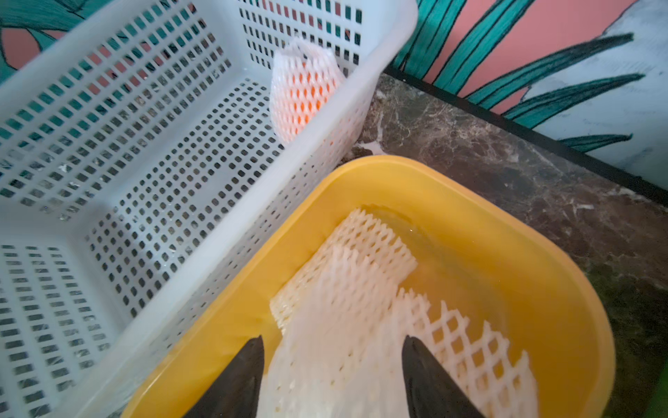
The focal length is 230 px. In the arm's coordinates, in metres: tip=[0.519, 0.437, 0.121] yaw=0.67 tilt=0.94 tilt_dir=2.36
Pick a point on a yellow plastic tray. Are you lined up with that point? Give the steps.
Yellow plastic tray: pixel (564, 340)
Where the gripper would land if lowered vertically: (351, 346)
Offset right in the image ≈ 0.111 m
Offset up in the image ≈ 0.004 m
Image right, in the arm's axes = (cos(yaw), sin(yaw)) = (cos(0.67), sin(0.67)) = (0.784, 0.621)
Image up, in the arm's axes = (-sin(yaw), cos(yaw)) = (-0.621, 0.784)
Move = offset right × image right + offset up × image up = 0.111 × (0.784, 0.621) + 0.004 × (-0.621, 0.784) = (0.085, 0.072) m
Goal = tip + move = (0.519, 0.437) + (0.085, 0.072) = (0.604, 0.509) m
Length of the move = √(0.085² + 0.072²) = 0.111 m
Lined up (within 0.02 m)? 0.111 ≥ 0.02, so no
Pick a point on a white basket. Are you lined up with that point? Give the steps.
White basket: pixel (137, 142)
Where the gripper would land if lowered vertically: (351, 346)
Offset right in the image ≈ -0.229 m
Offset up in the image ≈ 0.186 m
Image right, in the arm's axes = (cos(yaw), sin(yaw)) = (cos(0.67), sin(0.67)) = (0.784, 0.621)
Image up, in the arm's axes = (-sin(yaw), cos(yaw)) = (-0.621, 0.784)
Move = offset right × image right + offset up × image up = -0.229 × (0.784, 0.621) + 0.186 × (-0.621, 0.784) = (-0.295, 0.004) m
Goal = tip + move = (0.519, 0.437) + (-0.295, 0.004) = (0.224, 0.441) m
Length of the move = √((-0.295)² + 0.004²) = 0.295 m
Lined up (within 0.02 m)? 0.295 ≥ 0.02, so no
